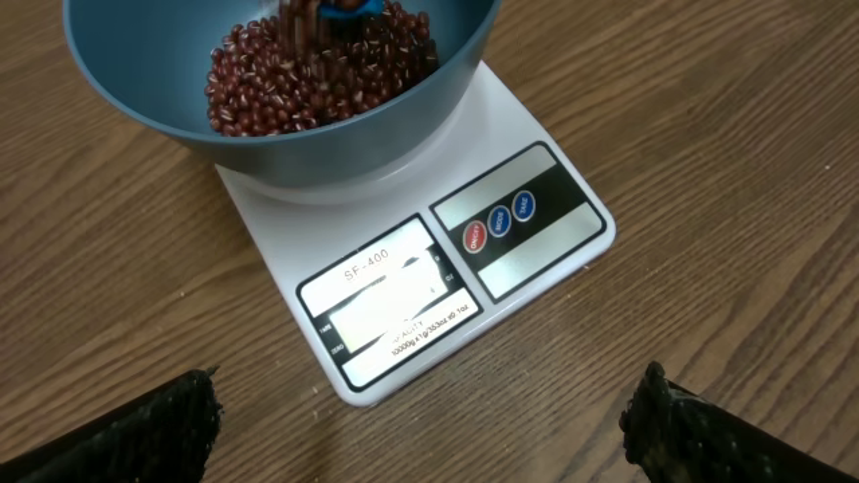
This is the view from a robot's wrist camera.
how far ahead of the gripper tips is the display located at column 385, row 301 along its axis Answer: Roughly 96 mm.
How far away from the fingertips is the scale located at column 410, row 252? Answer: Roughly 113 mm.
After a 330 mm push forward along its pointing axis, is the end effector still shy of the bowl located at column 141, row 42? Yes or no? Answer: No.
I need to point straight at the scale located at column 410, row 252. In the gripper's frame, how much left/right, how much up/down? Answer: Left 9 mm, down 22 mm.
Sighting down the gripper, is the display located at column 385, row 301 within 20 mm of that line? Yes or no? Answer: No.
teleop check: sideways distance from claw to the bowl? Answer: Left 125 mm.
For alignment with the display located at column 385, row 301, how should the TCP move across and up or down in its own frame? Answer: Left 20 mm, down 39 mm.
